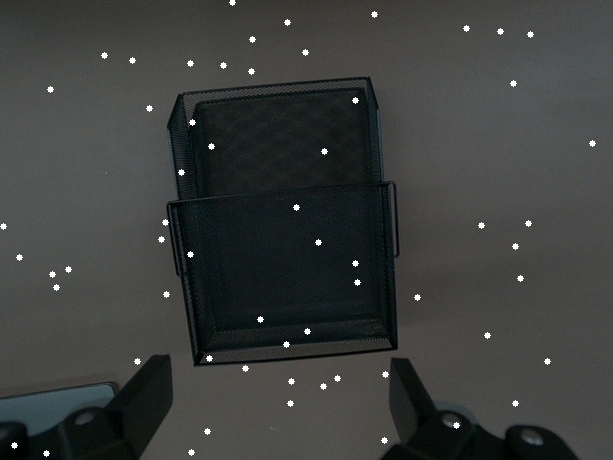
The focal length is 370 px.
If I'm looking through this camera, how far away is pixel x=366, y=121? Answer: Around 54 centimetres.
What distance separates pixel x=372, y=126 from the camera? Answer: Approximately 47 centimetres.
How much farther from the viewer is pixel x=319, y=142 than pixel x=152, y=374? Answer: Depth difference is 42 centimetres.
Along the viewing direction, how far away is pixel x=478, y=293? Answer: 59 centimetres, roughly.
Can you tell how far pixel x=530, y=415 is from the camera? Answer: Looks like 62 centimetres.
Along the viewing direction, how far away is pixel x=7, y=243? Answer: 57 centimetres from the camera.
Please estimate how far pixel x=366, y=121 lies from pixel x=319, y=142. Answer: Looks like 7 centimetres.
